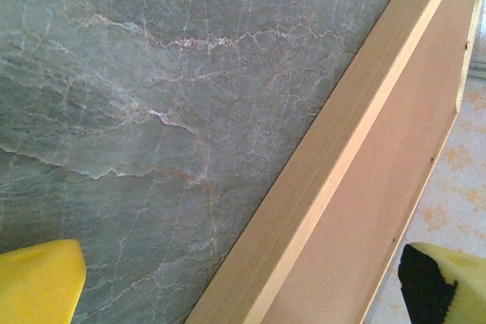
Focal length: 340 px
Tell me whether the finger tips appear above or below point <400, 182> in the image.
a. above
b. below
b. below
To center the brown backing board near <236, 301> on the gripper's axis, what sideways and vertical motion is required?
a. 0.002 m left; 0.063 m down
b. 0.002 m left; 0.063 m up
a. 0.002 m left; 0.063 m down
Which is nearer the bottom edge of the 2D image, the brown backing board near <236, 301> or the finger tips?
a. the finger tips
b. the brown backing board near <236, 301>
b. the brown backing board near <236, 301>
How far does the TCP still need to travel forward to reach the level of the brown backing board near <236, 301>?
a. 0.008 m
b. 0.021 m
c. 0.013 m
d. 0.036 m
d. 0.036 m
